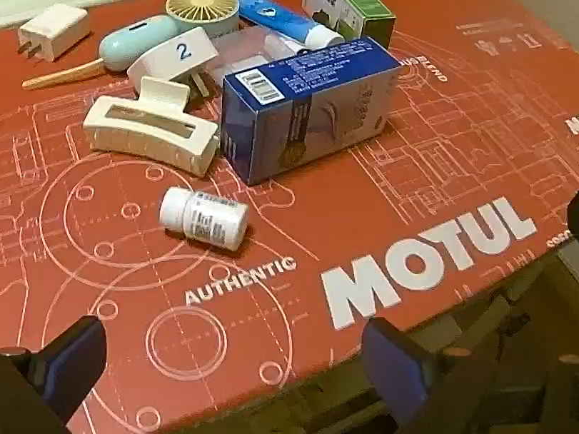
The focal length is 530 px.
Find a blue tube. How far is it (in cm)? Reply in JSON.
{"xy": [285, 18], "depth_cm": 45.7}
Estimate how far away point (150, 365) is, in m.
0.263
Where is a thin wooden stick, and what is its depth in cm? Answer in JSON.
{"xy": [64, 76], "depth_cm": 40.0}
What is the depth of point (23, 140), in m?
0.362
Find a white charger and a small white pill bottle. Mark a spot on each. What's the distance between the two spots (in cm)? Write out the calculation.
White charger: at (55, 31), depth ≈ 41.5 cm
Small white pill bottle: at (205, 218), depth ≈ 29.7 cm
Gap across the image ≈ 20.2 cm
Depth gap = 41.5 − 29.7 = 11.8 cm
Total distance = √(gap across the image² + depth gap²) = √(20.2² + 11.8²) = 23.4 cm
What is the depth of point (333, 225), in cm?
33.0
